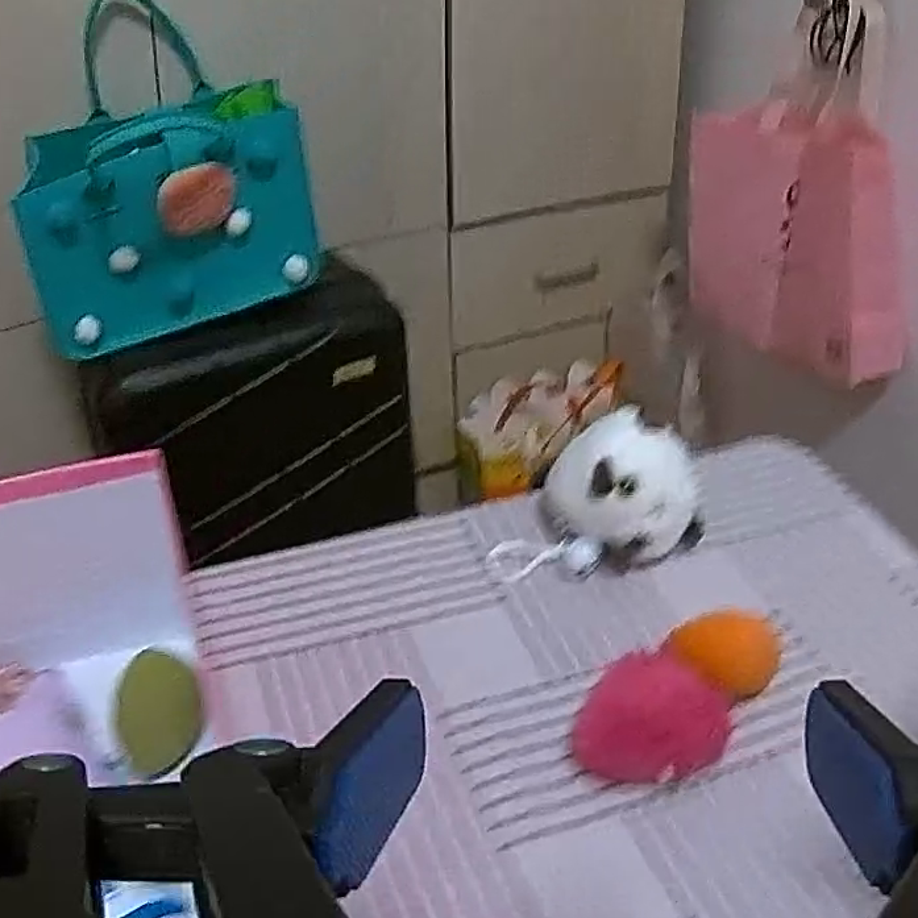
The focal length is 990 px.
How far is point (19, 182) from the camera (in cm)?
90.8
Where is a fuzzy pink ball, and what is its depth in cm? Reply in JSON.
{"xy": [649, 723], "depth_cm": 38.8}
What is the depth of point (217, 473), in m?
0.983
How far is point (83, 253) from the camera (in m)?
0.833
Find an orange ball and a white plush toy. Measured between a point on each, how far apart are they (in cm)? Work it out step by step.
Orange ball: pixel (726, 649), depth ~ 43.2 cm
White plush toy: pixel (623, 491), depth ~ 48.0 cm
Offset across the image ~ 8.3 cm
Depth offset = 48.0 - 43.2 = 4.8 cm
Total distance = sqrt(offset across the image**2 + depth offset**2) = sqrt(8.3**2 + 4.8**2) = 9.6 cm
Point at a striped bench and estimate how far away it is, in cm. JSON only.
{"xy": [790, 581], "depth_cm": 51.8}
